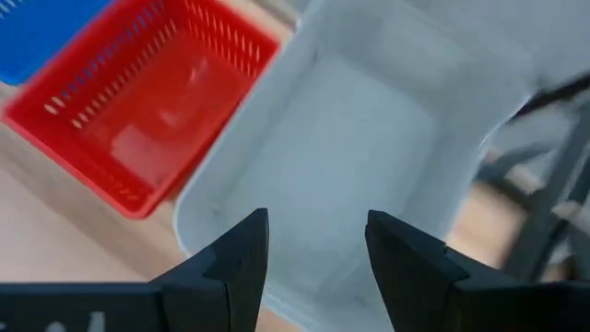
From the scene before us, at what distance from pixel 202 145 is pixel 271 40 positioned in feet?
0.308

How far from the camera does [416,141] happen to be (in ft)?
0.938

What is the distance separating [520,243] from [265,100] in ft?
1.001

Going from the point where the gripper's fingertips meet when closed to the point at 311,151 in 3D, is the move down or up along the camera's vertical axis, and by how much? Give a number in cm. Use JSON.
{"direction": "up", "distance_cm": 3.4}

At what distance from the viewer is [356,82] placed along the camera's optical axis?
0.294 meters

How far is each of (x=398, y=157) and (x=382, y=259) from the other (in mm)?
210

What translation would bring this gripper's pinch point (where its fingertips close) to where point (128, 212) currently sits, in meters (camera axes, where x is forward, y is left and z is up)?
(0.072, 0.111, -0.008)

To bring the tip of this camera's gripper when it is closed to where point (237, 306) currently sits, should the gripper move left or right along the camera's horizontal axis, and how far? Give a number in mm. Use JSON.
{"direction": "left", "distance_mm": 22}

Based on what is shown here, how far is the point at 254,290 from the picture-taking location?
80mm

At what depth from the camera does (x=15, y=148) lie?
28.8 centimetres

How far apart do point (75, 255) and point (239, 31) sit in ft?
0.820

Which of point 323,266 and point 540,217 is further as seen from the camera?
point 540,217

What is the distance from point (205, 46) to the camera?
0.277 m

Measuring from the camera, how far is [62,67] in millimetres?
201

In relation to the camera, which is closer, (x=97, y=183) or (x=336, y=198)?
(x=97, y=183)

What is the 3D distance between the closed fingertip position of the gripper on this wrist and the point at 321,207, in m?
0.161

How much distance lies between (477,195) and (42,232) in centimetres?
43.3

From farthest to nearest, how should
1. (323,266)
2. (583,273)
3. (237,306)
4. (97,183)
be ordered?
(583,273), (323,266), (97,183), (237,306)

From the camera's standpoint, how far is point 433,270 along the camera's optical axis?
65 millimetres

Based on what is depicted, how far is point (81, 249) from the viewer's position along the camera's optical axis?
0.905ft

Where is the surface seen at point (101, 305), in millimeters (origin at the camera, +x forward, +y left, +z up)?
(34, 22, -16)

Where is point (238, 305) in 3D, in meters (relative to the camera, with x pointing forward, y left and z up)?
(0.065, 0.012, -0.030)

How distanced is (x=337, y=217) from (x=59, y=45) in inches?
11.82

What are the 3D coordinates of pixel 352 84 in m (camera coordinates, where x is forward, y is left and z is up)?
(0.295, -0.059, 0.083)

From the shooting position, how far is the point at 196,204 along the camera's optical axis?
7.94 inches

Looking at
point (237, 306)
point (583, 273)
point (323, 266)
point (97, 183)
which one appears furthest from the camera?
point (583, 273)

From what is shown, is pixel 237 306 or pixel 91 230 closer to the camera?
pixel 237 306
